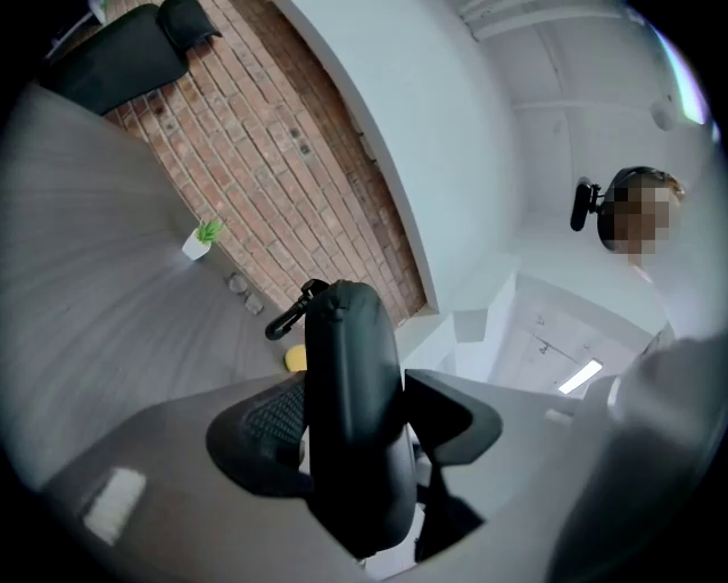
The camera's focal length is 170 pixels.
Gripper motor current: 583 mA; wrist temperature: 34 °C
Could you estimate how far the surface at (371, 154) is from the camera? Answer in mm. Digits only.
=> 593
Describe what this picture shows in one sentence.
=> A fisheye view from a gripper holding a black case with a clip above a grey table, with a small potted plant, a brick wall and a person whose face is pixelated.
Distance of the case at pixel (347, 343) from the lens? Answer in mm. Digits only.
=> 95
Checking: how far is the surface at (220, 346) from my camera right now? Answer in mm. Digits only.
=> 241
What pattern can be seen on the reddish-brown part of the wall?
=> Rows of bricks
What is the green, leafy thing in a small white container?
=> A potted plant
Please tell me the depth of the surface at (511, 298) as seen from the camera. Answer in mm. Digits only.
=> 1126
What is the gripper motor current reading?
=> The gripper motor current is 583 mA.
